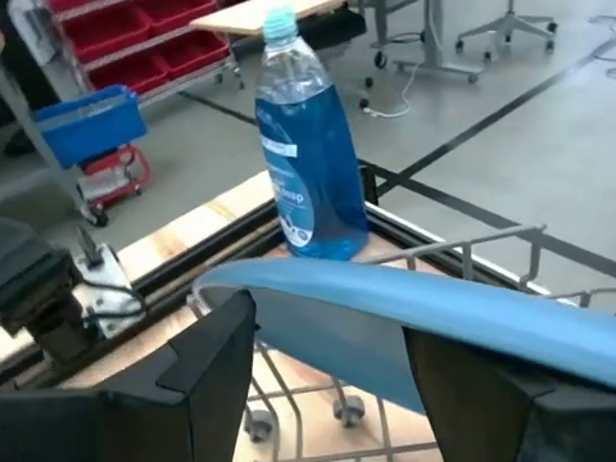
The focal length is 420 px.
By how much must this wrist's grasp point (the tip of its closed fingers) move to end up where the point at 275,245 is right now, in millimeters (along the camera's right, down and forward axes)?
(-50, 1, 441)

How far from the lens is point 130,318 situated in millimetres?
468

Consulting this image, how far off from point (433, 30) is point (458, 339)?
10.410 ft

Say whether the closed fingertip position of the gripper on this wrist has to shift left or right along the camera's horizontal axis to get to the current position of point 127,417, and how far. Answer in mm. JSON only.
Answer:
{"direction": "left", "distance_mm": 24}

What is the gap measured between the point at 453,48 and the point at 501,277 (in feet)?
10.461

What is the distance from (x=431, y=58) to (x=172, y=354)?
127.34 inches

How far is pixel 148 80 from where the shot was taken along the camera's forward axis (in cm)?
309.2

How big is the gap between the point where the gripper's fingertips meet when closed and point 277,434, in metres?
0.291

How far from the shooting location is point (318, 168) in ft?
1.391

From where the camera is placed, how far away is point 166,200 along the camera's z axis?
2.253 metres

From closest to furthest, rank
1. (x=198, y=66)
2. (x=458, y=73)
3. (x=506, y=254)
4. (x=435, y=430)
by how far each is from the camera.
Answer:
1. (x=435, y=430)
2. (x=506, y=254)
3. (x=458, y=73)
4. (x=198, y=66)

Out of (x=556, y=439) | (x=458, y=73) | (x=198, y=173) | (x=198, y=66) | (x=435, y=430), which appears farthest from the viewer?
(x=198, y=66)

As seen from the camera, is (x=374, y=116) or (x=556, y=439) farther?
(x=374, y=116)

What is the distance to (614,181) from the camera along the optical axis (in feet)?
5.547

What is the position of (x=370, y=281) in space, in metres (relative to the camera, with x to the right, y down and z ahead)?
(0.012, 0.010, 0.083)

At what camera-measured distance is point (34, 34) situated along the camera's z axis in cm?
282.0

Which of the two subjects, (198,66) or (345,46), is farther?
(198,66)

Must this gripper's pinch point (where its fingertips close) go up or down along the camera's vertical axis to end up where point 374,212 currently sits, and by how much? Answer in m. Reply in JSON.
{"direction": "up", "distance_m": 0.042}

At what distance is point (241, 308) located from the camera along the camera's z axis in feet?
0.294

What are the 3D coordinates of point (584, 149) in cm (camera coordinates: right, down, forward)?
(123.7, -36.5, 189.4)

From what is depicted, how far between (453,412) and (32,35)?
11.966 feet

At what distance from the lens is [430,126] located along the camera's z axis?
7.718ft

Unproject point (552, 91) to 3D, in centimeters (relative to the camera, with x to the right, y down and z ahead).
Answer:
(136.6, -78.0, 236.1)

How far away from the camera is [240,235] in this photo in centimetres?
56.6

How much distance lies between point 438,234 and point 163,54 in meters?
2.609

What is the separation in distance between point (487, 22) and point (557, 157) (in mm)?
1853

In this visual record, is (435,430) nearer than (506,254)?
Yes
